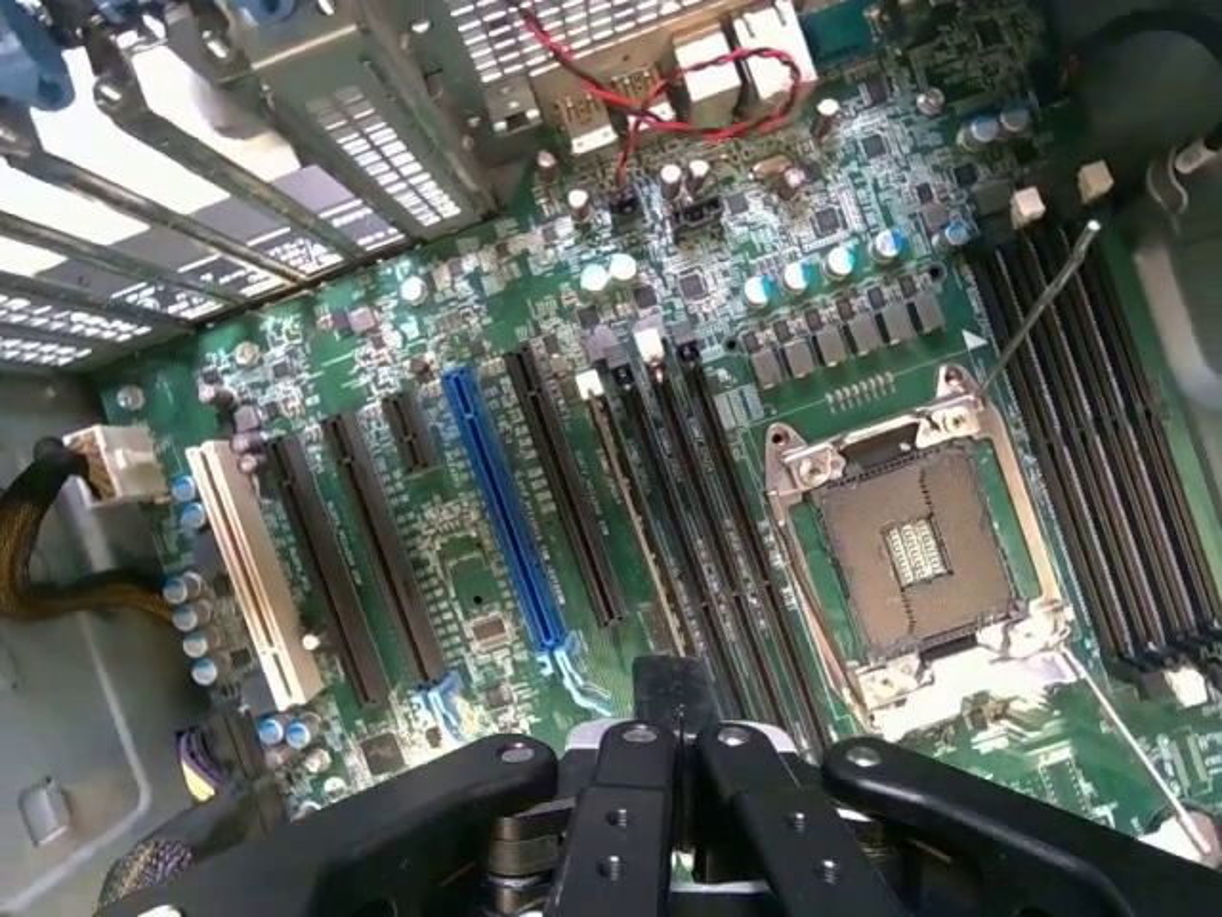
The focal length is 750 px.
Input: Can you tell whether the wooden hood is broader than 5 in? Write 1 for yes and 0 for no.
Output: This image doesn't seem to have a wooden hood in it.
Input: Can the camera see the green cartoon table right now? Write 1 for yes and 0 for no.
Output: 0
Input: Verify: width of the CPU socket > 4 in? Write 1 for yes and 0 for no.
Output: 0
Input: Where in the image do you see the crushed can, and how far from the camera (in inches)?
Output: I don't see a crushed can.
